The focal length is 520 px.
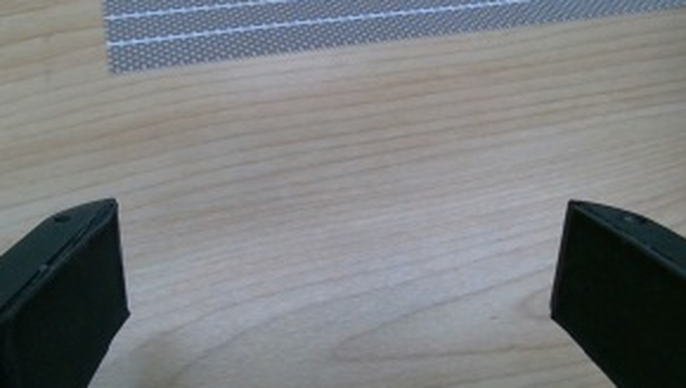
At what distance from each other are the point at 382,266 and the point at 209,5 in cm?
11.0

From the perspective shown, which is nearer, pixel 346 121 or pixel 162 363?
pixel 162 363

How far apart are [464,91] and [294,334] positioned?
0.325 ft

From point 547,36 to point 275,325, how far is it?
0.146 meters

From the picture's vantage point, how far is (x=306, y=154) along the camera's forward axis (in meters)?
0.150

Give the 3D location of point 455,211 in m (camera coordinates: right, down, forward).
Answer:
(0.031, 0.005, 0.148)

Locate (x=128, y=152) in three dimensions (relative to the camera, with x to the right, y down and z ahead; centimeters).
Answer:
(-6.1, -1.2, 14.1)

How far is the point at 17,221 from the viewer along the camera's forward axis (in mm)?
125

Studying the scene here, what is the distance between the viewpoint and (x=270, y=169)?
146 millimetres

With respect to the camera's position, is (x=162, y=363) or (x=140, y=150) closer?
(x=162, y=363)

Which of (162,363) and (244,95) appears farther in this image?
(244,95)

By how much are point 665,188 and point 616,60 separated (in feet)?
0.177

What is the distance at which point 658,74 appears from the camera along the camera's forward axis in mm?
193

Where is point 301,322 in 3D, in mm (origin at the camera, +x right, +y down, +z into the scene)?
(-10, 31, 125)

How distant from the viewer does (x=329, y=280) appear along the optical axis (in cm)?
13.1

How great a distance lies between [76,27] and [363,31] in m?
0.096

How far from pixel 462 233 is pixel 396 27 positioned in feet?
0.268

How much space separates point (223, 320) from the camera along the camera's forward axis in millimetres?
121

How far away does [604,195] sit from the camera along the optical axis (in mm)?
160

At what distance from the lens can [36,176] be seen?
132 mm

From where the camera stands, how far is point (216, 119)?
151 millimetres

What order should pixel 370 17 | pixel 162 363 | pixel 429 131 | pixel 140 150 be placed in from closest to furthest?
pixel 162 363, pixel 140 150, pixel 429 131, pixel 370 17

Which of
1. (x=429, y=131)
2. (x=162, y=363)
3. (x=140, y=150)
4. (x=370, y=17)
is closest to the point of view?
(x=162, y=363)
